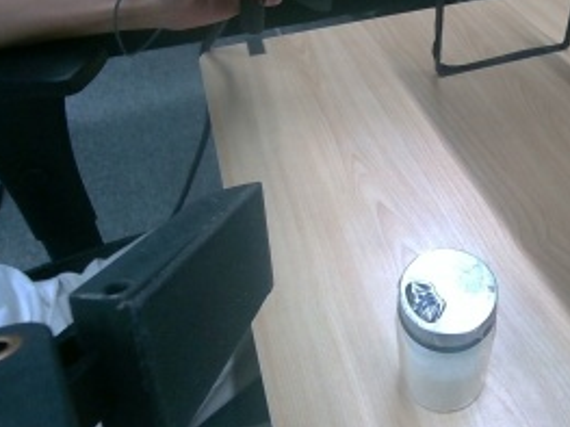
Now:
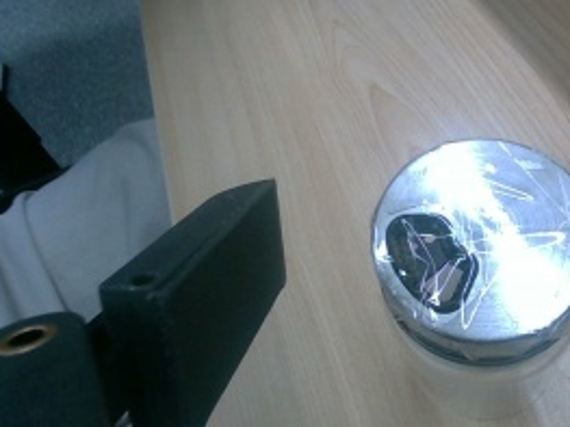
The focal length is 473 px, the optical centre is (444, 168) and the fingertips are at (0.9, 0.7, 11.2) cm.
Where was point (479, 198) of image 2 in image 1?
[447, 276]
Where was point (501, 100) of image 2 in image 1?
[462, 219]
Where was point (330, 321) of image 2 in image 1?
[349, 353]
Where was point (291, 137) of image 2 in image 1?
[324, 234]
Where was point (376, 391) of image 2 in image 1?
[378, 396]
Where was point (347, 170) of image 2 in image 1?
[361, 259]
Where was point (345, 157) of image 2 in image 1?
[360, 250]
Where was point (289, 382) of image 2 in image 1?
[323, 388]
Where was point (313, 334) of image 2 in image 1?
[338, 361]
